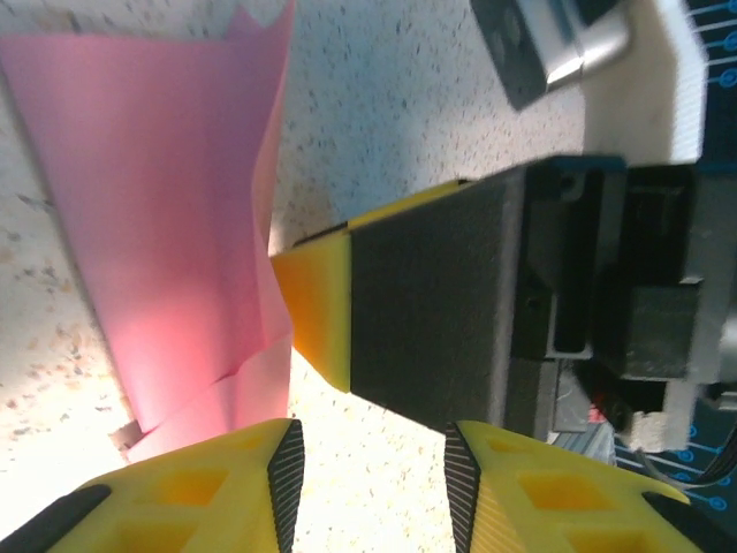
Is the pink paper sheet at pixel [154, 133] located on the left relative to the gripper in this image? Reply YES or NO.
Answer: YES
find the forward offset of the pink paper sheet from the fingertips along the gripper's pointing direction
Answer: The pink paper sheet lies ahead of the gripper tips, along the gripper axis, by 5.9 cm.
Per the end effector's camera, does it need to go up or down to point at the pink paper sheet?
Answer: For the jaws to point directly at the pink paper sheet, the camera frame direction is up.
